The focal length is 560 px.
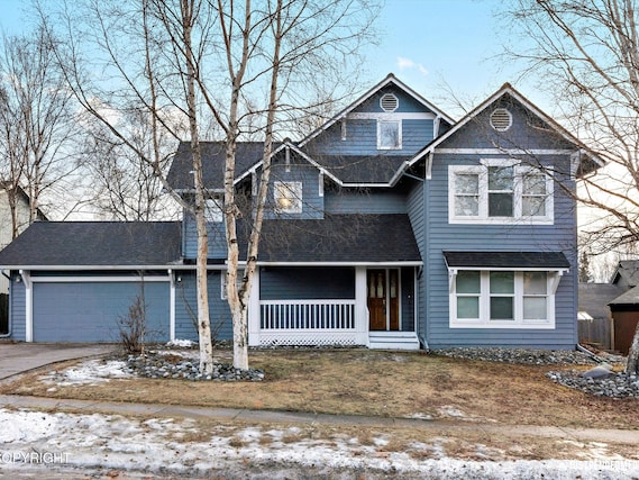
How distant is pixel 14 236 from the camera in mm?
23421

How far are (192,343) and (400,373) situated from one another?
6917mm

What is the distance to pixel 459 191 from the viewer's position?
47.8 feet

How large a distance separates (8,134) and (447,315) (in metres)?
19.8

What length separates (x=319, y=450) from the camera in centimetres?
601

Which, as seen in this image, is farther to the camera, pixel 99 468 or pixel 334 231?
pixel 334 231

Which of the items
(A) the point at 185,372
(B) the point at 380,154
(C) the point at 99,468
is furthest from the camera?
(B) the point at 380,154

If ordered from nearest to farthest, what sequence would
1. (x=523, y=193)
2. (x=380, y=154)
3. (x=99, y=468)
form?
1. (x=99, y=468)
2. (x=523, y=193)
3. (x=380, y=154)

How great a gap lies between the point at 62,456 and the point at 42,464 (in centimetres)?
20

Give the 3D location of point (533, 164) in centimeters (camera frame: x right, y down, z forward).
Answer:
(462, -162, 1209)

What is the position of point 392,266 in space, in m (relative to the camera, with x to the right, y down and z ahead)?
(2.02, 0.75, 15.48)

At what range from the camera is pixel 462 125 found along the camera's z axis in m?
14.0

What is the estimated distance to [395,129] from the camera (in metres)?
17.5

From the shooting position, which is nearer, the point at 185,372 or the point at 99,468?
the point at 99,468

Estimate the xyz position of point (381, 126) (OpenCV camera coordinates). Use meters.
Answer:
(1.93, -3.55, 17.46)

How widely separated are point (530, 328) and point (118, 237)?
12.7 meters

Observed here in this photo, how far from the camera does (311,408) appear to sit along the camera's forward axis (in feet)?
27.1

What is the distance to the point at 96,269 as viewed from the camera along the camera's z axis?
1637cm

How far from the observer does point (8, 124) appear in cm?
2320

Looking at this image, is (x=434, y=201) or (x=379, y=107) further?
(x=379, y=107)

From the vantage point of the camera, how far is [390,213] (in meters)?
16.9

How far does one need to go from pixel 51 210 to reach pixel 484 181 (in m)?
22.8

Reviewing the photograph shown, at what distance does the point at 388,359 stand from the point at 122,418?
23.5 feet
